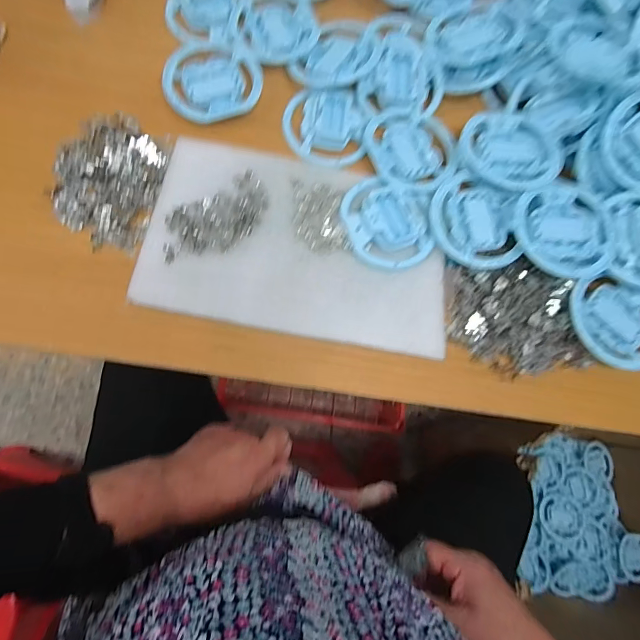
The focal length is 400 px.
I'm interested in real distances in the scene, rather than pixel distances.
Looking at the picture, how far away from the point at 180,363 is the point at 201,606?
19.1 centimetres

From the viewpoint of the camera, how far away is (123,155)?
1.282ft

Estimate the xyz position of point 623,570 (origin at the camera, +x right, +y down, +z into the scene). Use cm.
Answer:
(75.6, 62.5, 112.9)

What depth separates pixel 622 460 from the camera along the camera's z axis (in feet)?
3.888

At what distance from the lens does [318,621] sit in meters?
0.246

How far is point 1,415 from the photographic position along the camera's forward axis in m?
1.024

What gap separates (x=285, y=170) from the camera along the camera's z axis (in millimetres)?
425

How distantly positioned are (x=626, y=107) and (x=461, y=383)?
34.1 cm

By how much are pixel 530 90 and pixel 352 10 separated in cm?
25.6

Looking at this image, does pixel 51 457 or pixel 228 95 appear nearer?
pixel 228 95

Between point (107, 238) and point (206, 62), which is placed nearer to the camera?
point (107, 238)

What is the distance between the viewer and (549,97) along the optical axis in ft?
1.469

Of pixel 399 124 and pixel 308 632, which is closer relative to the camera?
pixel 308 632

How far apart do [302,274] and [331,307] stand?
44mm

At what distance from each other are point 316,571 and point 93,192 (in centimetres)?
39.0

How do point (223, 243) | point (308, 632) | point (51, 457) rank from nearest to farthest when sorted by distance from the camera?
point (308, 632)
point (223, 243)
point (51, 457)

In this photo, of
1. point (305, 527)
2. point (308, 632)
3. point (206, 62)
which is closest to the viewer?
point (308, 632)

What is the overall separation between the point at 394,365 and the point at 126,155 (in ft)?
1.140

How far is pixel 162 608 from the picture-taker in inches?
9.54

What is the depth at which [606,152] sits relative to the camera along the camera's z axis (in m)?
0.448

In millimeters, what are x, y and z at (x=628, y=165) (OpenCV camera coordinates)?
(328, -168, 448)

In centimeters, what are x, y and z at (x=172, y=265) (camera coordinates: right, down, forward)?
(-14.4, -5.4, 37.6)

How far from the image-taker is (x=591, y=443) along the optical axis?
1.211 meters
